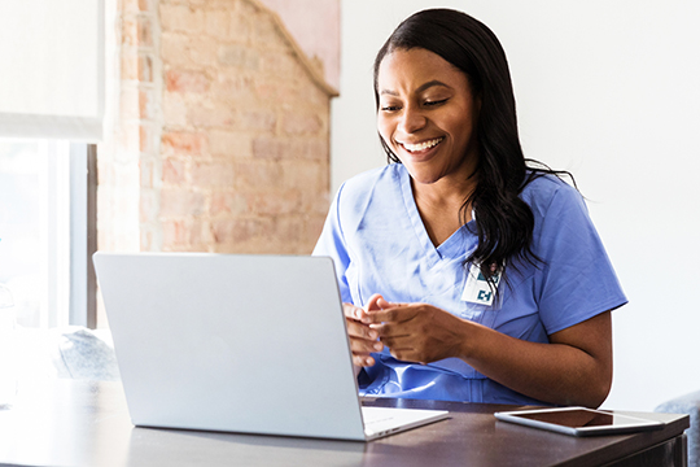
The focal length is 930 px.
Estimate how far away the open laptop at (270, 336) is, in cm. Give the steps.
Opposite edges: (126, 404), (449, 413)
Real size ~ 36.4 cm
Apparent size = sqrt((449 - 126)**2 + (413 - 404)**2) = 323 px
Depth = focal length * real size / apparent size = 930 * 36.4 / 323 = 104.8 cm
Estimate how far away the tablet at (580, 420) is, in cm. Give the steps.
Opposite edges: (504, 421), (663, 422)
Real size ~ 18.8 cm
Apparent size = sqrt((663 - 504)**2 + (422 - 421)**2) = 159 px
Depth = focal length * real size / apparent size = 930 * 18.8 / 159 = 110.0 cm
